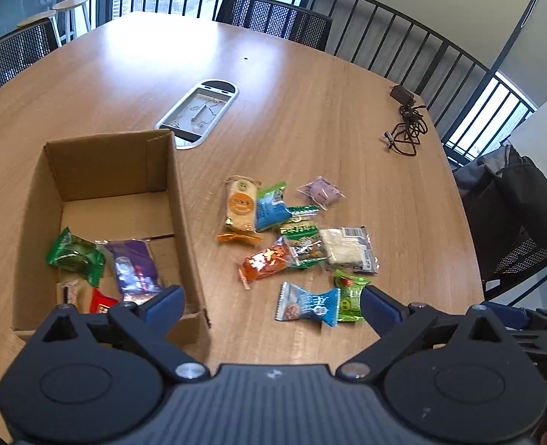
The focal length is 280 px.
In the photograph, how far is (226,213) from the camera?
1.095 feet

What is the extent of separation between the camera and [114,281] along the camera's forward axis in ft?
0.864

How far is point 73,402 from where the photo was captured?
4.0 cm

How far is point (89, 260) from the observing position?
242mm

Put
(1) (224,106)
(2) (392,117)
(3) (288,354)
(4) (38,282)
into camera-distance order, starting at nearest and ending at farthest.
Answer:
(4) (38,282) → (3) (288,354) → (1) (224,106) → (2) (392,117)

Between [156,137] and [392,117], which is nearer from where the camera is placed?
[156,137]

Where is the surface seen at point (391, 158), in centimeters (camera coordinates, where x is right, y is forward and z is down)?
(24.8, 54.7, -13.5)

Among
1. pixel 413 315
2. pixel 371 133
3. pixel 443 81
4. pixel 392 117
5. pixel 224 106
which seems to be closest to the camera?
pixel 413 315

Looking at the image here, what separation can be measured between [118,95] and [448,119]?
1.952 metres

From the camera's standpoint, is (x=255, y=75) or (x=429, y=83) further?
(x=429, y=83)

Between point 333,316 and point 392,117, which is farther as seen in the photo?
point 392,117

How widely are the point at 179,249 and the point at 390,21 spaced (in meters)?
1.726

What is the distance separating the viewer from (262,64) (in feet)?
2.160

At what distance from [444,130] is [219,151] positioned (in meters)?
1.872

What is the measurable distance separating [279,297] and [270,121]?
1.106 feet

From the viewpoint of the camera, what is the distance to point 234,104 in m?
0.513

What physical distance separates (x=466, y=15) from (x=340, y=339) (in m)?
1.900

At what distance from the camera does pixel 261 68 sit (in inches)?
25.14

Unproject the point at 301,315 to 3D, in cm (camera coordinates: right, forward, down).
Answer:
(3.0, 28.9, 10.0)

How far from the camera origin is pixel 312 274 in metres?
0.339

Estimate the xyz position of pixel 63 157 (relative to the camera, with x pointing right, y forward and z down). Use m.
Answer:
(-0.231, 0.242, -0.072)

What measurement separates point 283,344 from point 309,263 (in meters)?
0.099

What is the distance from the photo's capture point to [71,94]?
42.7 centimetres
